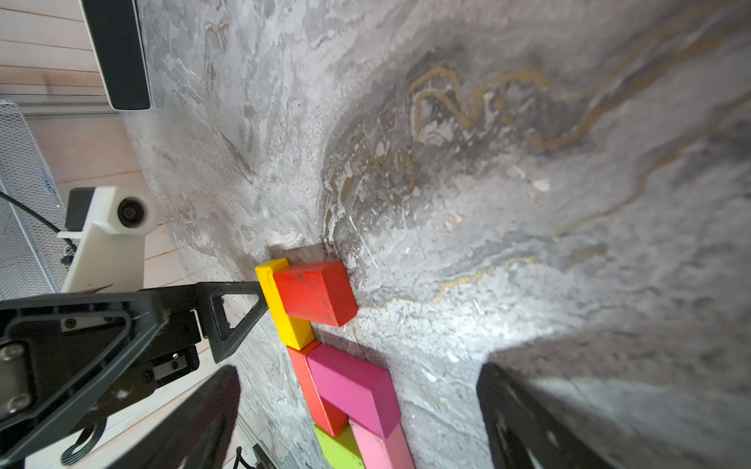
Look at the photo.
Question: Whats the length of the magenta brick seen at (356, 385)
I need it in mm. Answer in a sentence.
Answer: I'd say 65mm.

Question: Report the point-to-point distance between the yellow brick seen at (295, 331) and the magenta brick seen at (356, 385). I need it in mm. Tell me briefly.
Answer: ~61mm

